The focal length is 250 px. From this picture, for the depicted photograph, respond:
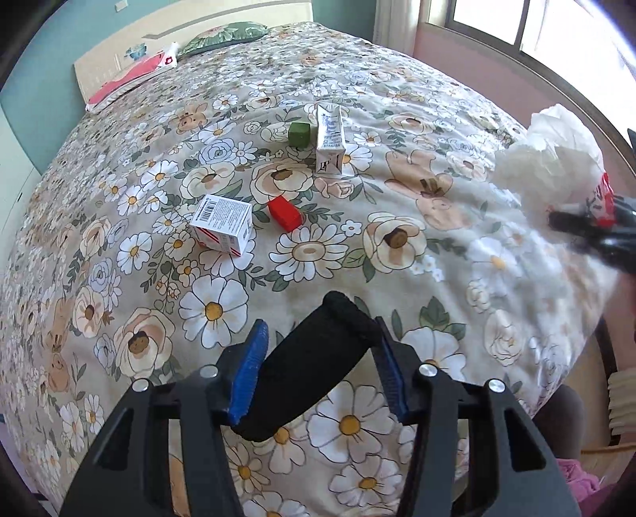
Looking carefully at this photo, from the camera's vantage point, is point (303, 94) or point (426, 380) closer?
point (426, 380)

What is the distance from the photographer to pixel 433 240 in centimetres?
24.8

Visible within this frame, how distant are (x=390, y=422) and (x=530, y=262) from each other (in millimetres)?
262

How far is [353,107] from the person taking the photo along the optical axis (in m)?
0.41

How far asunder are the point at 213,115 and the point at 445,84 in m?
0.66

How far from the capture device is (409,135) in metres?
0.36

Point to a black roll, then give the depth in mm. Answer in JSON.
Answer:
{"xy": [306, 369], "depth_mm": 104}

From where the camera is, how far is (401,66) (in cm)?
58.0

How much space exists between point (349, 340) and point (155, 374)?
219 millimetres

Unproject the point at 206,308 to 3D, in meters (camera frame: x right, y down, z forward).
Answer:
(-0.117, 0.045, 0.227)

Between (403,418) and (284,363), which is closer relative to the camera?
(403,418)

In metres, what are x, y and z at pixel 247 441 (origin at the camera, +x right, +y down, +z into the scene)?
(-0.062, 0.150, 0.160)

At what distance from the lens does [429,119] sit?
388 millimetres

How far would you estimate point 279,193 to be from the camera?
30.0 cm

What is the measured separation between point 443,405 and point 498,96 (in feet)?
5.31

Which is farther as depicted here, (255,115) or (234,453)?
(255,115)

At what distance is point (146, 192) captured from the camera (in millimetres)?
311

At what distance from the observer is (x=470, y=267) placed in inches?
9.19
